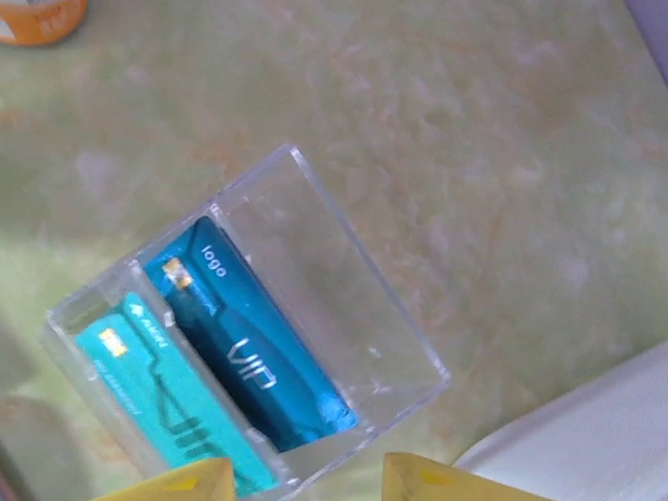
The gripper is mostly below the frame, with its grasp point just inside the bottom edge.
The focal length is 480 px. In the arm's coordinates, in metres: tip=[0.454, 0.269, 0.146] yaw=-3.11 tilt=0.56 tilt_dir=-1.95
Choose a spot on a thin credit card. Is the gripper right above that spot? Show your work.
Thin credit card: at (228, 316)
Going straight down, the gripper lands at: (248, 406)
Error right in the image ≈ -0.008 m
Error up in the image ≈ 0.034 m
Image right, in the arm's axes = (cos(yaw), sin(yaw)) = (cos(-3.11), sin(-3.11)) = (-1.000, -0.032)
Image up, in the arm's axes = (-sin(yaw), cos(yaw)) = (0.032, -1.000)
Move = error right × image right + error up × image up = -0.008 × (-1.000, -0.032) + 0.034 × (0.032, -1.000) = (0.009, -0.034) m
Goal = tip + move = (0.454, 0.269) + (0.009, -0.034) = (0.463, 0.235) m
Distance to move = √(0.009² + (-0.034)²) = 0.035 m
Lined up (within 0.02 m)? 0.035 ≥ 0.02, so no
